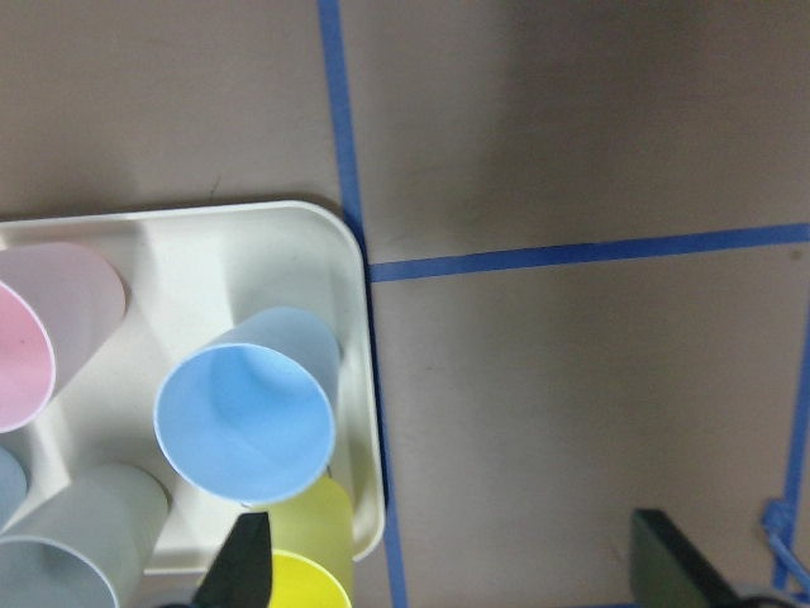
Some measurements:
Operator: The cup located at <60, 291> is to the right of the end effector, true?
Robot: No
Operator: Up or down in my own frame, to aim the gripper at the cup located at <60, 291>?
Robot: Up
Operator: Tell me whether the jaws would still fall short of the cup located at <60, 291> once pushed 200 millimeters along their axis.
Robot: No
